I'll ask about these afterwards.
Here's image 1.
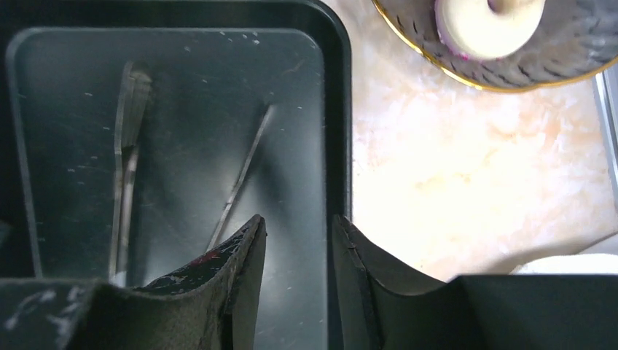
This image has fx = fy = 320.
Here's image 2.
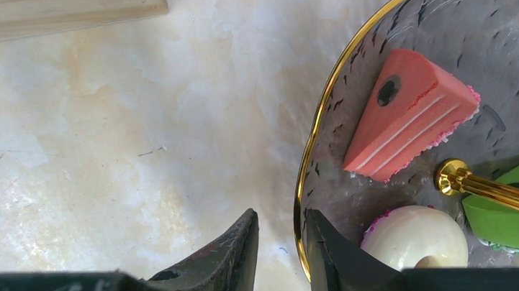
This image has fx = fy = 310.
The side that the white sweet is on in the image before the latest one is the right.
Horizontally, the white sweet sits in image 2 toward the right.
